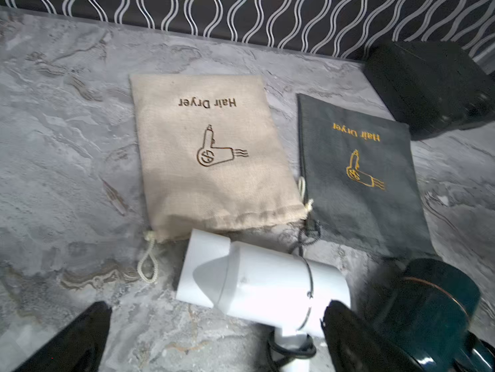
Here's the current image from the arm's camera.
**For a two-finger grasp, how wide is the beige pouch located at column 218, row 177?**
20.1cm

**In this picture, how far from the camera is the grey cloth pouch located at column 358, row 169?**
37.1cm

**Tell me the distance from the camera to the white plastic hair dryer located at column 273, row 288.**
19.9cm

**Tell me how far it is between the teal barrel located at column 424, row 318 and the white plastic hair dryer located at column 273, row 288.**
16.5cm

